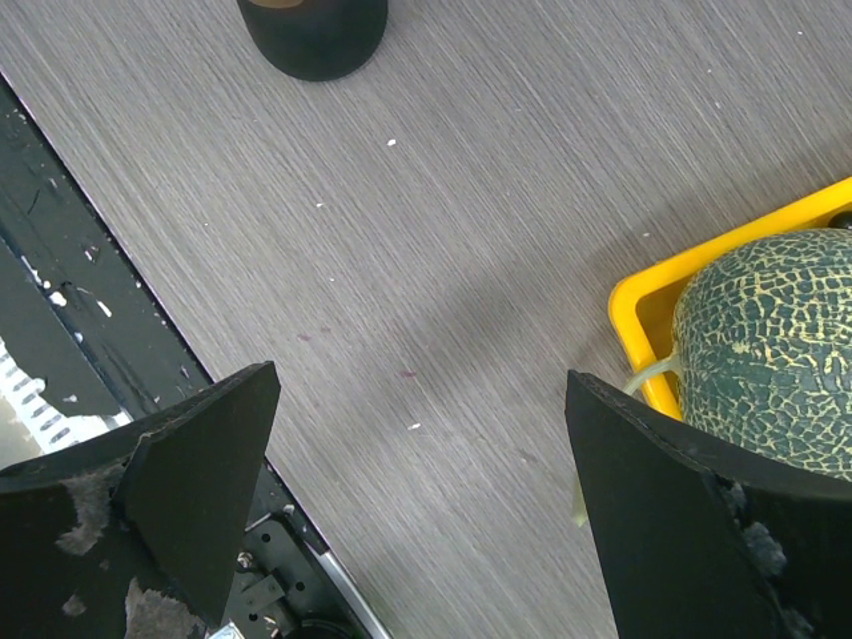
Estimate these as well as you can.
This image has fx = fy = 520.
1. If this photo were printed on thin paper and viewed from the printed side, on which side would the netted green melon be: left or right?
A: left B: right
B: right
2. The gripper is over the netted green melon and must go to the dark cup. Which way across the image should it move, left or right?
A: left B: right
A: left
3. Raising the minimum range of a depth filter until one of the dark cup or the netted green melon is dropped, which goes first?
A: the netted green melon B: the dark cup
A: the netted green melon
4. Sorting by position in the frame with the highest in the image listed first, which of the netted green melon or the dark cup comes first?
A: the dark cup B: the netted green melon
A: the dark cup
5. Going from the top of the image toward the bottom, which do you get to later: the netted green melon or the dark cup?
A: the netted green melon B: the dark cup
A: the netted green melon
